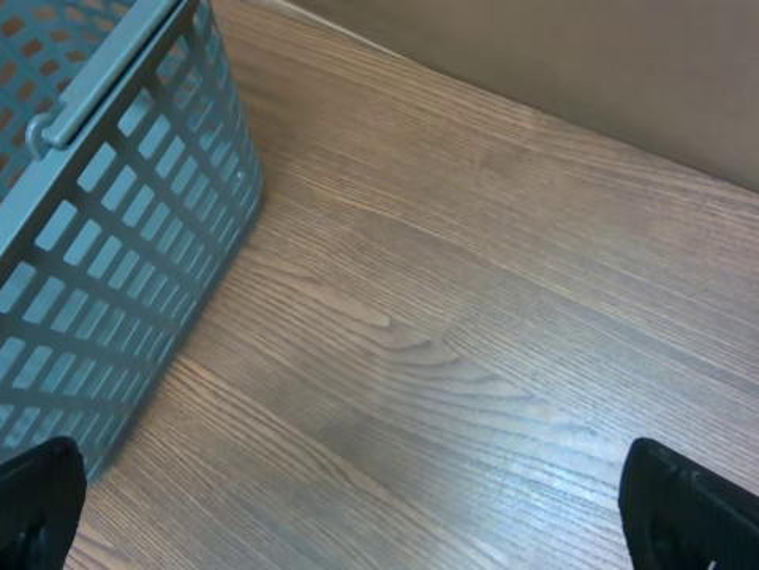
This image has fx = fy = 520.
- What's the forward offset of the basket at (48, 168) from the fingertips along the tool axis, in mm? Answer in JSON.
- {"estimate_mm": 149}
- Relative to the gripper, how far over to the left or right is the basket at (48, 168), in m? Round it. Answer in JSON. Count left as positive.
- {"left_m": 0.13}
